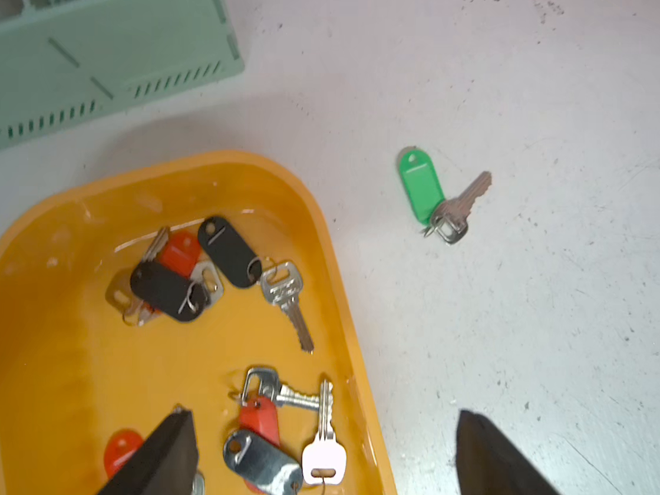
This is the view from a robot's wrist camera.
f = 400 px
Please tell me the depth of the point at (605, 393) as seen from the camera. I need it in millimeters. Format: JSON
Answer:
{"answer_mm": 252}
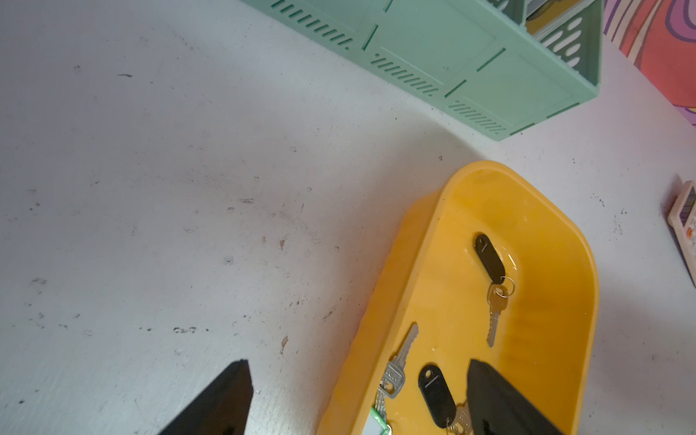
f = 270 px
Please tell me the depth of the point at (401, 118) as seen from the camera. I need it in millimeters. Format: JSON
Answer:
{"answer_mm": 236}
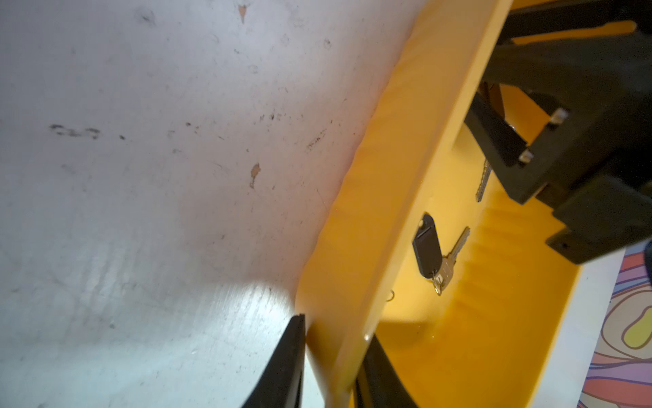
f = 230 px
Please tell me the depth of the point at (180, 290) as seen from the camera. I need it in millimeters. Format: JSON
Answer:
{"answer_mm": 98}
